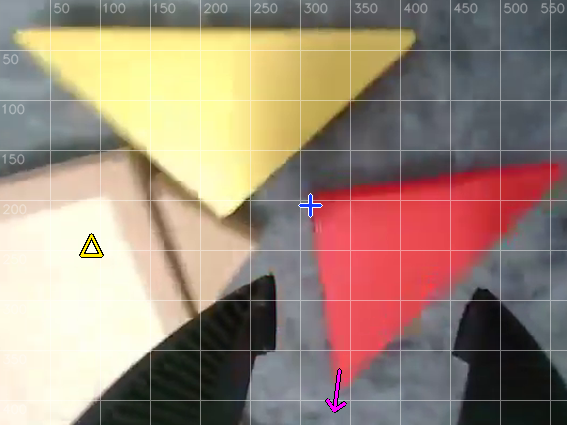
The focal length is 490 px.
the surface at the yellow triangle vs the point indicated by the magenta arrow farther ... the point indicated by the magenta arrow
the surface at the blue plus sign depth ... 14 centimetres
